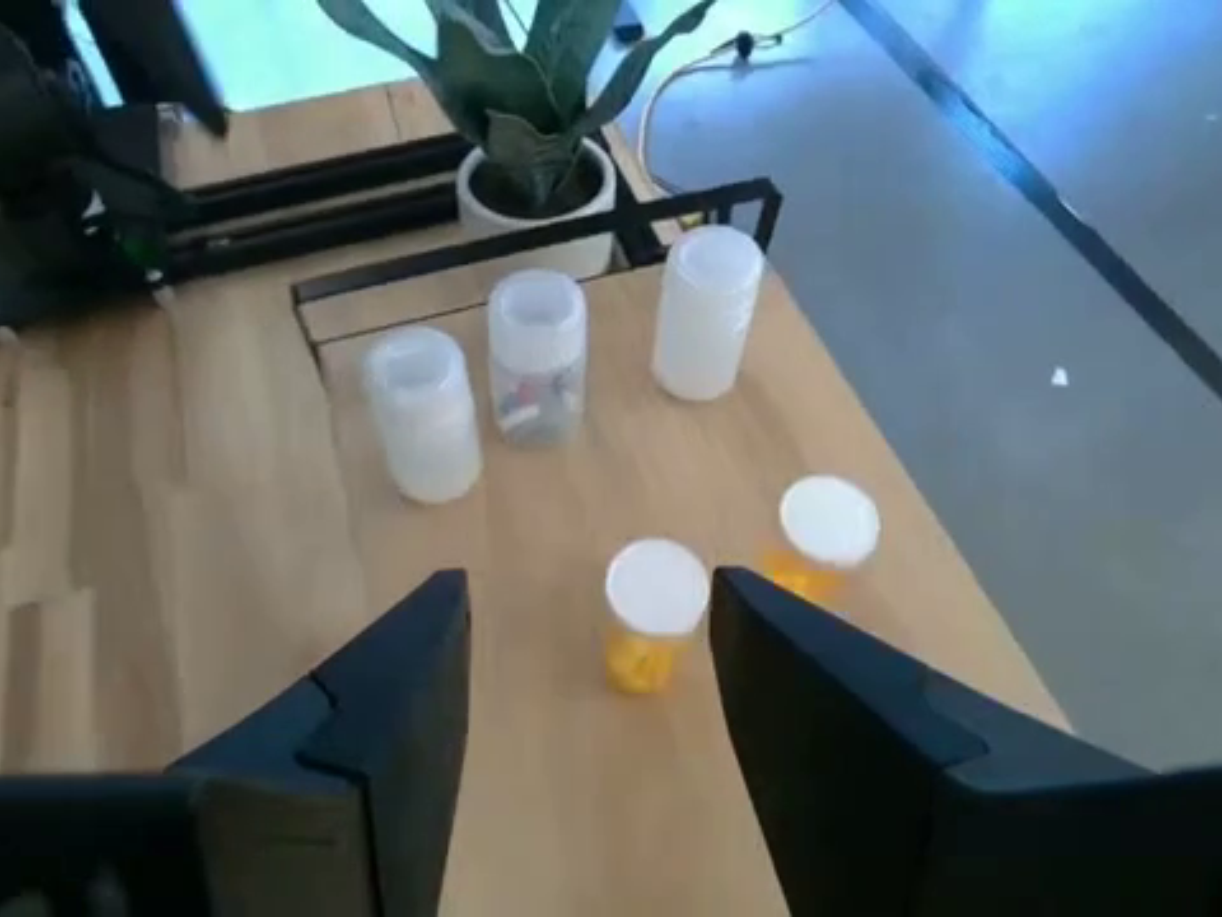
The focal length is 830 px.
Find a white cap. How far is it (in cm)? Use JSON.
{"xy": [828, 510], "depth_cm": 22.2}
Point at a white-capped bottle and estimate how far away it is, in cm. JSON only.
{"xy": [416, 373], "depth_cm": 25.9}
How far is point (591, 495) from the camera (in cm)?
29.3
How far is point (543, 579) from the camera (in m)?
0.276
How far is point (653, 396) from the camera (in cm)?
31.6
